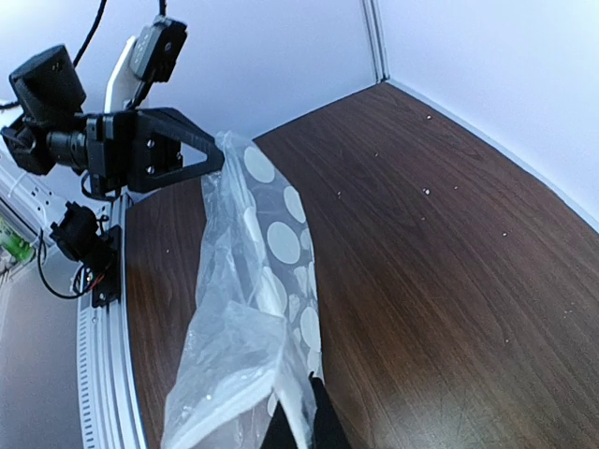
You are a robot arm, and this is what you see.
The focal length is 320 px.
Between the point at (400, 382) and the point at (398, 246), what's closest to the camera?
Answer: The point at (400, 382).
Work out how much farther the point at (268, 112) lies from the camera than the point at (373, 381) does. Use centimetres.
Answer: 41.4 cm.
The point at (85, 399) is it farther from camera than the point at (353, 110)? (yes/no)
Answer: No.
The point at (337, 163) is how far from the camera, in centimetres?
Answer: 56.3 cm.
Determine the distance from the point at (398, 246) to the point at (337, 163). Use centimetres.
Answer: 21.0 cm.
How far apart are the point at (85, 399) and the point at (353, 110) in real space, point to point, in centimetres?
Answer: 75.7 cm.
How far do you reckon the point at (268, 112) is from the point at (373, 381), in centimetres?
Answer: 62.6 cm.
